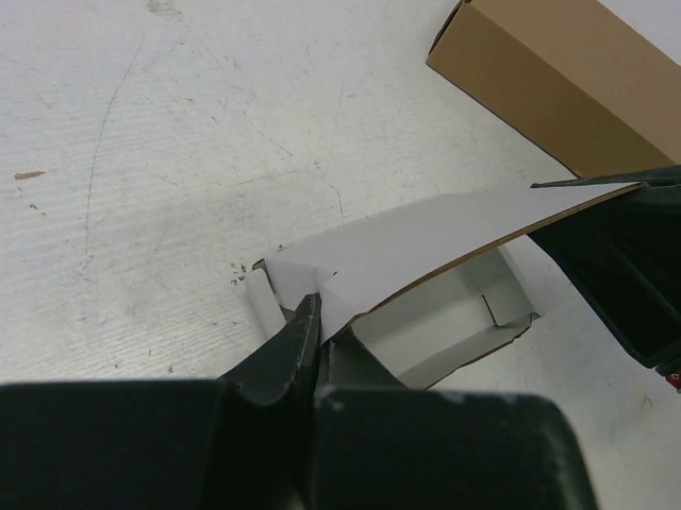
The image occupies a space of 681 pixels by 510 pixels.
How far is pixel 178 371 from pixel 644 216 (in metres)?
0.198

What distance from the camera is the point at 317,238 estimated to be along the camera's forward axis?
23.3 cm

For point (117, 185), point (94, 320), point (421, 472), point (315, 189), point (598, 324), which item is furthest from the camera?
point (598, 324)

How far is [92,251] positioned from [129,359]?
55mm

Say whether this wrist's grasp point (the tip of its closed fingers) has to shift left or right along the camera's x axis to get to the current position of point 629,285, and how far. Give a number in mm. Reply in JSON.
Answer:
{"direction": "right", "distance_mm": 111}

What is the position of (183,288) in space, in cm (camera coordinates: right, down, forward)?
(-7.6, 1.4, 20.5)

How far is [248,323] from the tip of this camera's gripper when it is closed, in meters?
0.073

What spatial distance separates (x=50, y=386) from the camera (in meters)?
0.034

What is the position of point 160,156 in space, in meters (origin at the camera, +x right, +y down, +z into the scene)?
(-0.095, -0.055, 0.222)

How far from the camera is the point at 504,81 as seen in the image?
0.277 meters

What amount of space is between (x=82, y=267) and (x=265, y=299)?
8.7cm

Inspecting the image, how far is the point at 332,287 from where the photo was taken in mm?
130

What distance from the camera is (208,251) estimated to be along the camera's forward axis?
21.4cm

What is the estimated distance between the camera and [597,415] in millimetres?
249

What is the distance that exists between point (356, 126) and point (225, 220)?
0.105m

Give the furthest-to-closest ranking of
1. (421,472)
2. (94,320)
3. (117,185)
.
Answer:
(117,185), (94,320), (421,472)

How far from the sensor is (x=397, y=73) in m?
0.289

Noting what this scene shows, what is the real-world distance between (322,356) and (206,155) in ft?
0.565

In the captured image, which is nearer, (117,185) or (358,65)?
(117,185)

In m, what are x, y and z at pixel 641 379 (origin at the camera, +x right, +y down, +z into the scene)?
(0.195, 0.077, 0.266)

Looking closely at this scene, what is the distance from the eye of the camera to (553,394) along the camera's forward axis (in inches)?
9.63

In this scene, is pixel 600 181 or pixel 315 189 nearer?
pixel 600 181

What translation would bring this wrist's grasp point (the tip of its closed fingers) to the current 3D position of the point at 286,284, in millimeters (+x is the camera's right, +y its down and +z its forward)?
(-18, -6, 35)

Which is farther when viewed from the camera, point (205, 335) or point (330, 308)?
point (205, 335)

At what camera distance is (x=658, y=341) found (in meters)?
0.142

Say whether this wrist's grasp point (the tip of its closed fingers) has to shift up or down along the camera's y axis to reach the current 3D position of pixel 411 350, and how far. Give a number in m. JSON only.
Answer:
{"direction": "down", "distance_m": 0.033}

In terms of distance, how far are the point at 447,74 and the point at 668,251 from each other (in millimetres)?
203
